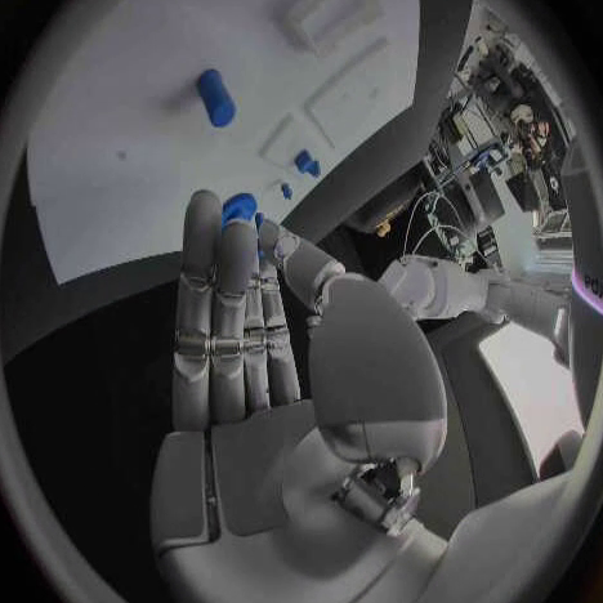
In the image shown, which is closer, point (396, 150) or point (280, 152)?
point (280, 152)

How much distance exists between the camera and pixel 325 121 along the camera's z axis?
0.558ft

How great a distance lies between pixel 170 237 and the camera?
184 mm

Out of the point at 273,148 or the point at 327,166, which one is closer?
the point at 273,148

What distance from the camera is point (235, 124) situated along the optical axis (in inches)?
4.64

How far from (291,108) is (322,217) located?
417 mm

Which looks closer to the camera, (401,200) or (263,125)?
(263,125)

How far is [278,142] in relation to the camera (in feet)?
0.553

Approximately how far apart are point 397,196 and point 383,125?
3.908 ft

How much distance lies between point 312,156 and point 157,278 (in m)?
0.299

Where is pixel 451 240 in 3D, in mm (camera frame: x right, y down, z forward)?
(1056, -346, 921)

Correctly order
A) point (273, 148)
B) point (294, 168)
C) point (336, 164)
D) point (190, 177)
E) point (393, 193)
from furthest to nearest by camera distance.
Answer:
1. point (393, 193)
2. point (336, 164)
3. point (294, 168)
4. point (273, 148)
5. point (190, 177)

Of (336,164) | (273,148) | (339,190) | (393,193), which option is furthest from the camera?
(393,193)

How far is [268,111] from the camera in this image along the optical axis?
12.5 cm

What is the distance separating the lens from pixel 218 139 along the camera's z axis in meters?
0.119

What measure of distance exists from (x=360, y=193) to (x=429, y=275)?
320 mm

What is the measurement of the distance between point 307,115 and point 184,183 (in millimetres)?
144

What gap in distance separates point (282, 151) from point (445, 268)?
0.407 metres

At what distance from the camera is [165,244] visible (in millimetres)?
185

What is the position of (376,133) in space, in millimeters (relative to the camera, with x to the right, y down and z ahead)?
(140, -249, 246)

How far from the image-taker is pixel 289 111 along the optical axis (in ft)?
0.446

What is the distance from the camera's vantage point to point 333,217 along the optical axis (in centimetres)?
59.6

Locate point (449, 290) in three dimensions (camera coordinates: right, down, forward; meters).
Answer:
(0.344, -0.021, 0.318)
